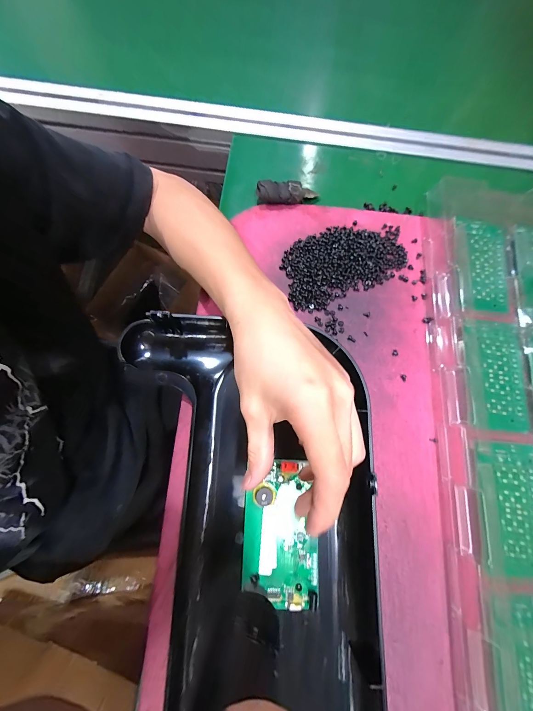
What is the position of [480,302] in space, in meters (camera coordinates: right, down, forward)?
(0.221, -0.054, 0.284)

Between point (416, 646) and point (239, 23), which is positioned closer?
point (416, 646)

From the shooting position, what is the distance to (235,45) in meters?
0.863

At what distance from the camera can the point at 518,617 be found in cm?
21.5

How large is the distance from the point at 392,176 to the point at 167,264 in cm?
76.0

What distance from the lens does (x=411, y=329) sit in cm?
28.3

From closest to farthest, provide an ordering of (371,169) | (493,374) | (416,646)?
(416,646), (493,374), (371,169)

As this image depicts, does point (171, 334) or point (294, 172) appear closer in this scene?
point (171, 334)

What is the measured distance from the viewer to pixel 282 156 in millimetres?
344

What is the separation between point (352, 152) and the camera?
344mm

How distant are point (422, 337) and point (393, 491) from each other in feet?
0.494

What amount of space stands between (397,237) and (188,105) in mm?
310

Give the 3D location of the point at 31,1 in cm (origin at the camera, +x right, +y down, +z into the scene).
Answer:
(-97.0, -146.1, 113.8)

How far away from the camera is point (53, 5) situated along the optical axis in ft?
3.739

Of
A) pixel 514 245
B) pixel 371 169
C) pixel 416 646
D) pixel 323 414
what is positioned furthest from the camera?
pixel 371 169

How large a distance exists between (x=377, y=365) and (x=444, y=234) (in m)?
0.169

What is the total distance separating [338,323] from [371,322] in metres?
0.035

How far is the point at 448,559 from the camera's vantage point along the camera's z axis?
0.229m

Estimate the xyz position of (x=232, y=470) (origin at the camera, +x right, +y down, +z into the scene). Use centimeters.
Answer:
(-3.2, 10.8, 26.0)

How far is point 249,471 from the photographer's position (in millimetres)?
186

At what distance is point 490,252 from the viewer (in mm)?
294

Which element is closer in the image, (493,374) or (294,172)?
(493,374)

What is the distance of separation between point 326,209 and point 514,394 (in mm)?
267
